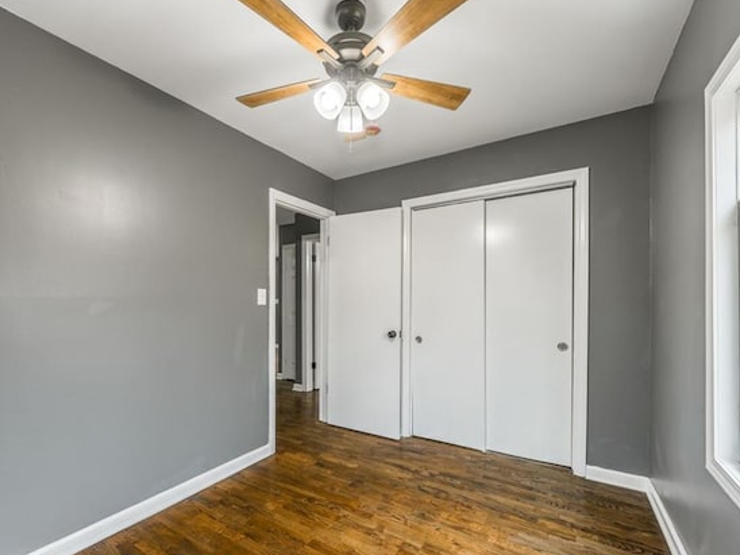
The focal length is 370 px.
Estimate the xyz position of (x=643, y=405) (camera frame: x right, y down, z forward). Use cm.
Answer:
(170, 80, 242)

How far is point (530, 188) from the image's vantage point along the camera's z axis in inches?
111

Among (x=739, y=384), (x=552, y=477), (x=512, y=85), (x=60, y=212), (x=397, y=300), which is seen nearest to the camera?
(x=739, y=384)

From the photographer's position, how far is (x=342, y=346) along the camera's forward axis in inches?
137

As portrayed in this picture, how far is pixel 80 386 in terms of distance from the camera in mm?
1697

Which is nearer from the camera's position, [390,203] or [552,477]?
[552,477]

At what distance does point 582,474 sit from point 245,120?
10.9 ft

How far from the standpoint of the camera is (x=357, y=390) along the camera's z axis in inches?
134

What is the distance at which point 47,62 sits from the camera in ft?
5.27

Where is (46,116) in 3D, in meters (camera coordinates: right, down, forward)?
(-1.50, -0.74, 1.60)

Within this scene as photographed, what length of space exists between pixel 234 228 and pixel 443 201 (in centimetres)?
172

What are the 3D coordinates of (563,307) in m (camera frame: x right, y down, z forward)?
(1.36, 0.21, 2.71)

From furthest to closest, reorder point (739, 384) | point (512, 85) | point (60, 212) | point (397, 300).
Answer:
point (397, 300)
point (512, 85)
point (60, 212)
point (739, 384)

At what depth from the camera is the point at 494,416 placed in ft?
9.69

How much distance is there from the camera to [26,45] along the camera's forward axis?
1.54 m

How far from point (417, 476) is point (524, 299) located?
1489 mm

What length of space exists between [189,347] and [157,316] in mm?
303

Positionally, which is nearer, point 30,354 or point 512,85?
point 30,354

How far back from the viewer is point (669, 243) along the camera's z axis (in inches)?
79.7

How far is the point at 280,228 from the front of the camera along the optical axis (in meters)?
5.29

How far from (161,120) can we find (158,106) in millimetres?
82

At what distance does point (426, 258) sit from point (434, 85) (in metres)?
1.79

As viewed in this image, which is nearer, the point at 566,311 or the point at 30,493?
the point at 30,493
